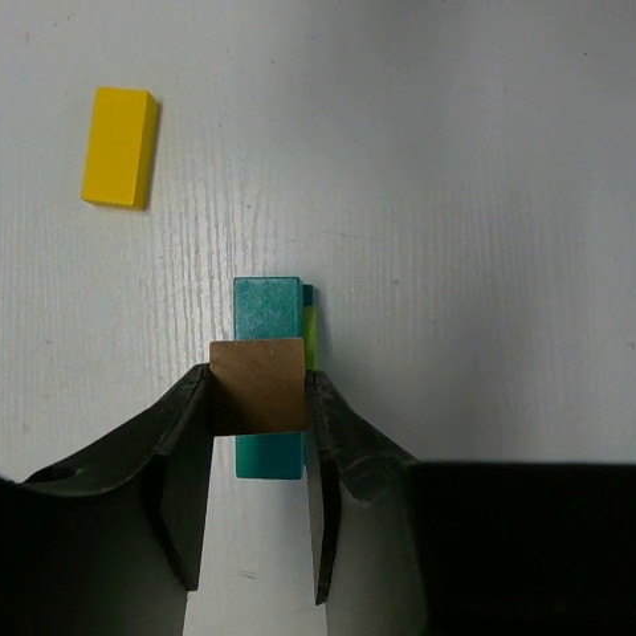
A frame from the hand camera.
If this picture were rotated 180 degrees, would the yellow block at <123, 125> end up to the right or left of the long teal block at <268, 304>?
Right
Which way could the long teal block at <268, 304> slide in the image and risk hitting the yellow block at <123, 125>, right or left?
Left
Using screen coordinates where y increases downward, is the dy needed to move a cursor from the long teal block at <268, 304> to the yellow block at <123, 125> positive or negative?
Negative
